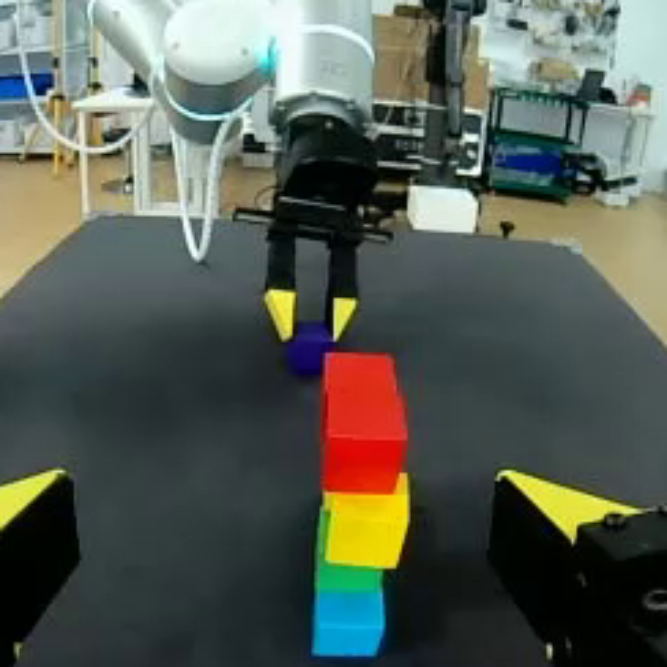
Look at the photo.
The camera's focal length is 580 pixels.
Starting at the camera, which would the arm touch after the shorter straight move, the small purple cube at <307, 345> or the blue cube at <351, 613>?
the blue cube

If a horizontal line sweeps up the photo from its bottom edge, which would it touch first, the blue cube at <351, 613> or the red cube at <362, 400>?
the blue cube

